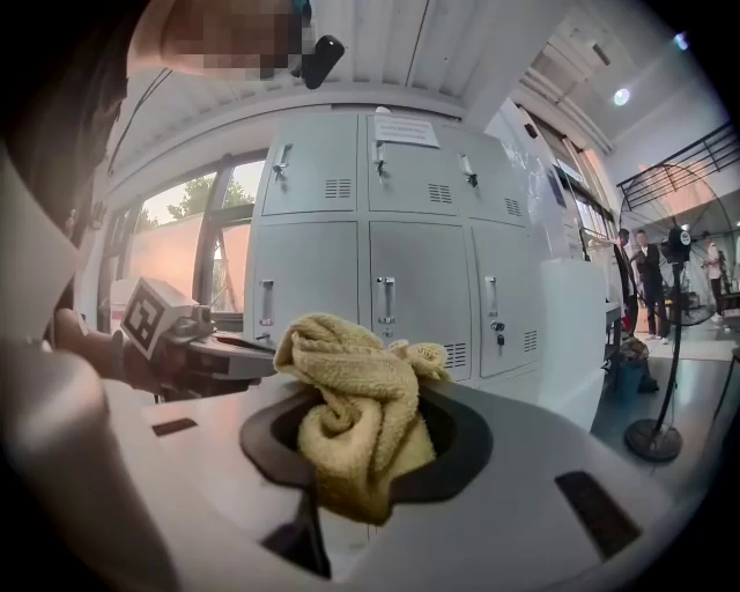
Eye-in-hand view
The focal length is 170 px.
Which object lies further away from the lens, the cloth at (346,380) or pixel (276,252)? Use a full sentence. Checking the cloth at (346,380) against pixel (276,252), the farther from the camera turns out to be pixel (276,252).
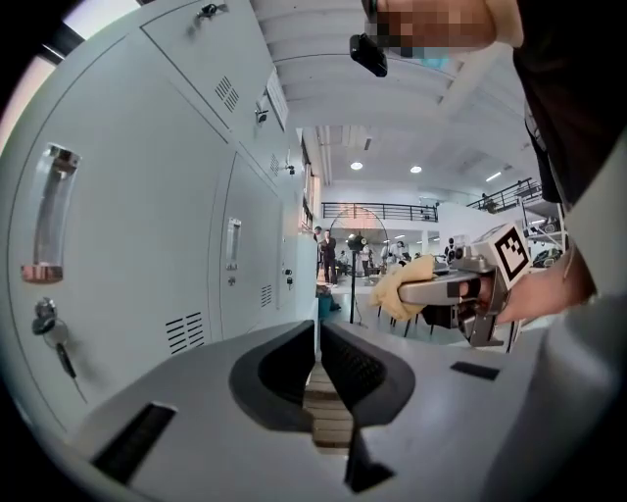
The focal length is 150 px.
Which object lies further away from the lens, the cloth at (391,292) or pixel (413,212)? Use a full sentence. Checking the cloth at (391,292) against pixel (413,212), the farther from the camera turns out to be pixel (413,212).
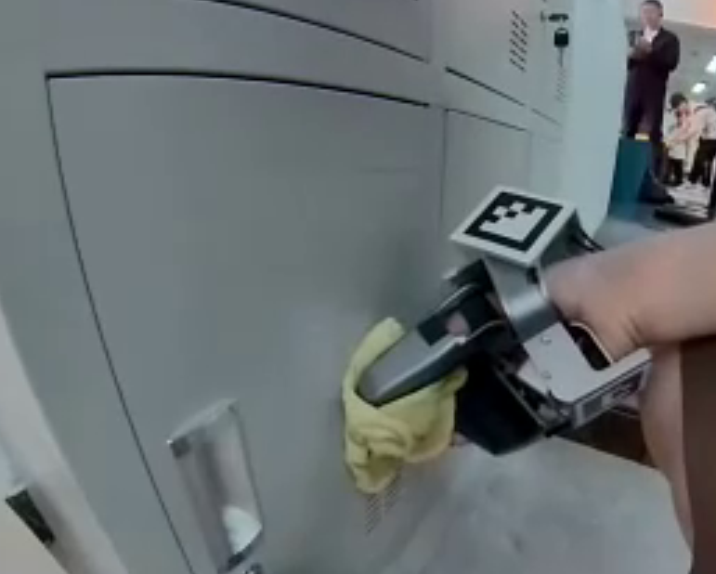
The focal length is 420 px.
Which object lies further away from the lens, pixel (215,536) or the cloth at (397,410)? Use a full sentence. Checking pixel (215,536) against the cloth at (397,410), the farther from the camera turns out to be the cloth at (397,410).
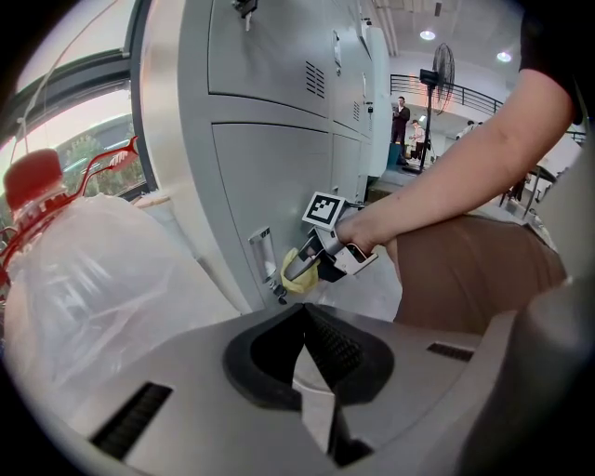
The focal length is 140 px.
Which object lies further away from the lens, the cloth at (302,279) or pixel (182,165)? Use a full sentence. Checking the cloth at (302,279) against pixel (182,165), the farther from the camera turns out to be the cloth at (302,279).
